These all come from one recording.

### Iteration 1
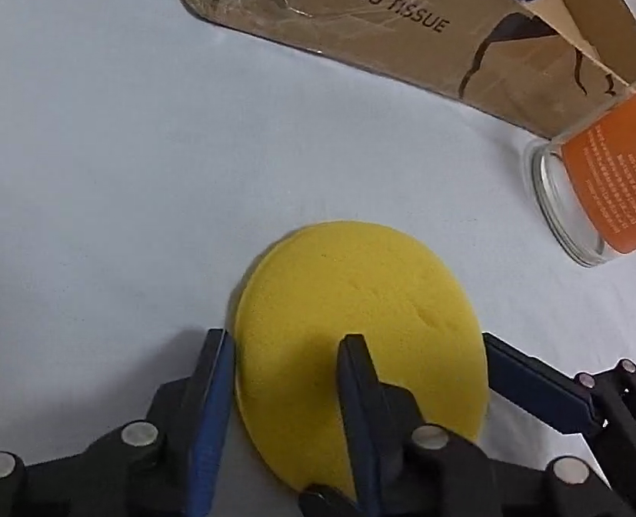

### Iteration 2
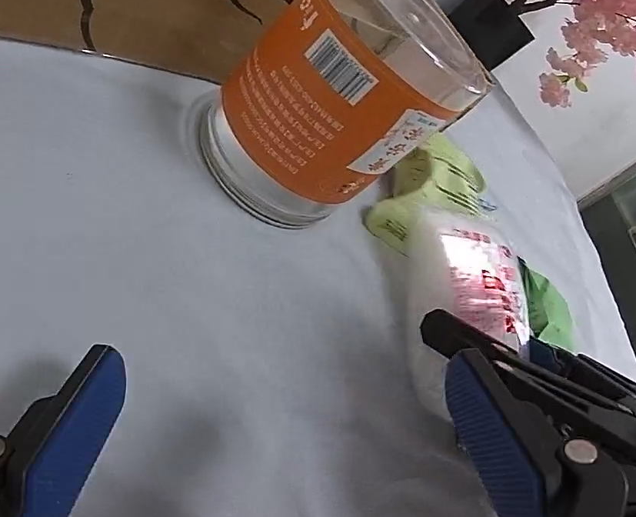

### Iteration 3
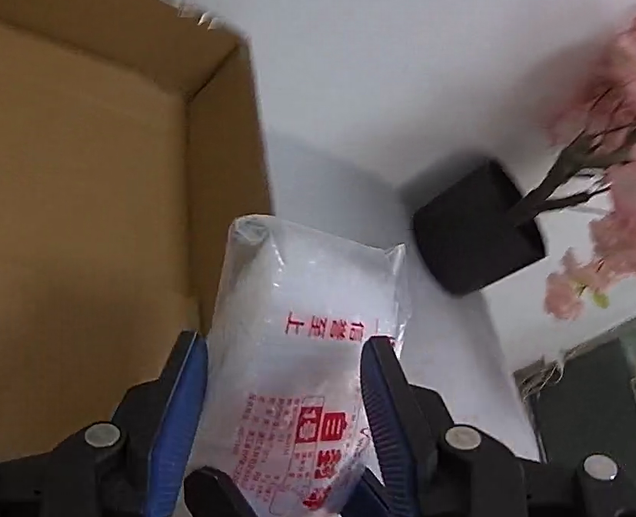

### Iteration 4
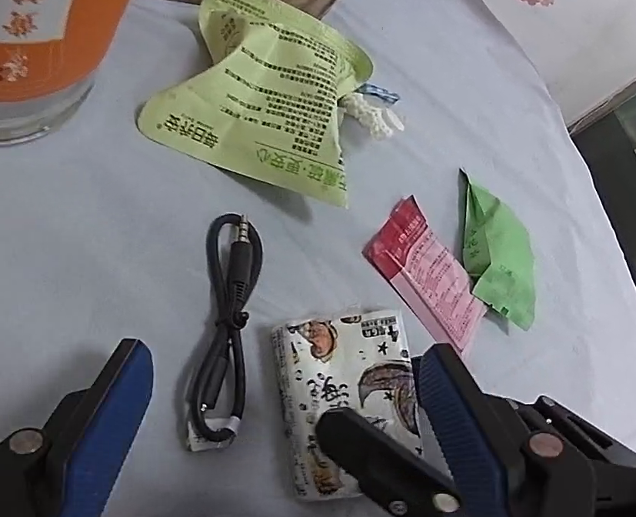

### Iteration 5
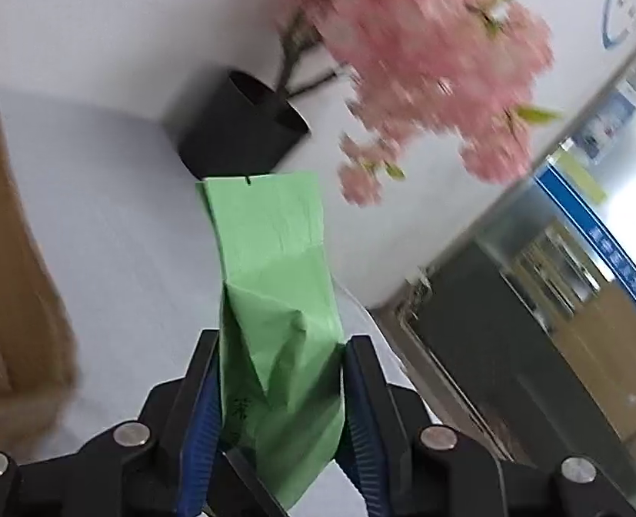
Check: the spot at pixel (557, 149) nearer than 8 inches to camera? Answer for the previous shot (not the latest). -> no
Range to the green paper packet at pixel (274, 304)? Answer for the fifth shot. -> 4.5 inches
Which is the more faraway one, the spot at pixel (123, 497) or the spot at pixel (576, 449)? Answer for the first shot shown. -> the spot at pixel (576, 449)
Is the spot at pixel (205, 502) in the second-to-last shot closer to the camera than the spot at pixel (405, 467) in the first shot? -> no
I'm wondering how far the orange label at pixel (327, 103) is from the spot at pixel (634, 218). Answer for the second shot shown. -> 100.2 inches
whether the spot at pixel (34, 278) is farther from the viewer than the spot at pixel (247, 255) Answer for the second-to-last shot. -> no
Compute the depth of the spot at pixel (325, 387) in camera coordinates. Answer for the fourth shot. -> 6.6 inches
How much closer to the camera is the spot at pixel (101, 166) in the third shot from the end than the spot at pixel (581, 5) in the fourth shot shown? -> 30.9 inches
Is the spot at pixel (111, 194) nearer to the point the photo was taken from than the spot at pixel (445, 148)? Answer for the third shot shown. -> yes
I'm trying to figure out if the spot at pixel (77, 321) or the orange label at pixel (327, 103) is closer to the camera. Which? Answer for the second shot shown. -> the spot at pixel (77, 321)
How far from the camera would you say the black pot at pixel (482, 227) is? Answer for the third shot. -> 19.0 inches
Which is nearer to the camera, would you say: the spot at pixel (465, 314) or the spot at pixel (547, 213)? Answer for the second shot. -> the spot at pixel (465, 314)
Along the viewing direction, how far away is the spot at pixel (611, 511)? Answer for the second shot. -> 2.3 inches
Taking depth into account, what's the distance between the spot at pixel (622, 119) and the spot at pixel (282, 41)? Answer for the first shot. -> 7.0 inches
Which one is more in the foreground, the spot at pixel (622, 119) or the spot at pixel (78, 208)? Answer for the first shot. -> the spot at pixel (78, 208)
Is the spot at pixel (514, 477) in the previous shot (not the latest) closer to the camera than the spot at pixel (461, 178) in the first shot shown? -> yes
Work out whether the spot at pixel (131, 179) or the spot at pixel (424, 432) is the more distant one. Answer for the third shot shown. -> the spot at pixel (131, 179)
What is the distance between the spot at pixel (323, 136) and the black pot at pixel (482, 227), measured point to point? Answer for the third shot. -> 7.7 inches
